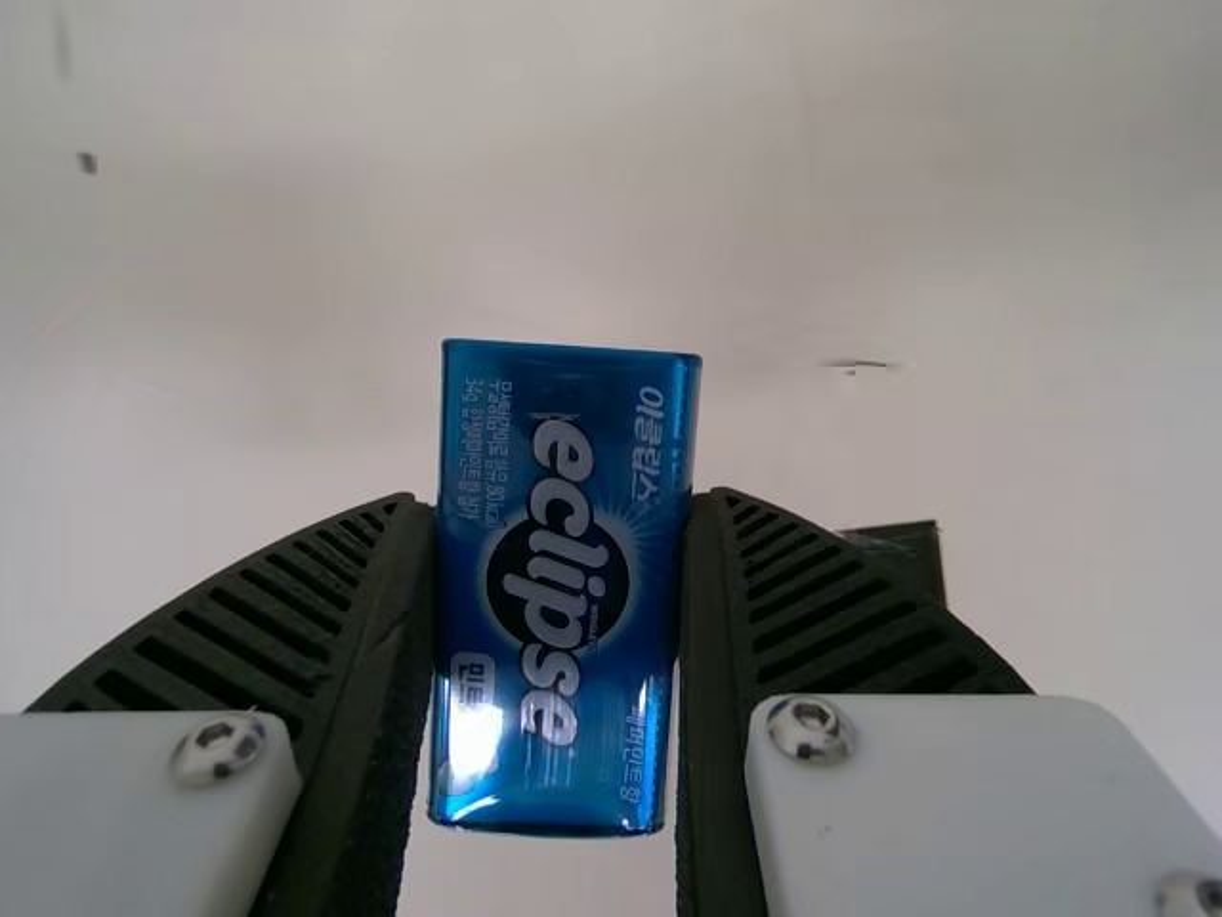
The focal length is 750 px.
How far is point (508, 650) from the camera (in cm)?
11.4
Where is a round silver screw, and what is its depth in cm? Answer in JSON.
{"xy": [808, 726], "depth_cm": 6.7}
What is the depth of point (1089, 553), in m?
0.267
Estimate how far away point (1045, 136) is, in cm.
26.7
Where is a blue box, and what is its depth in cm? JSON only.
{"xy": [566, 440], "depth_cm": 11.3}
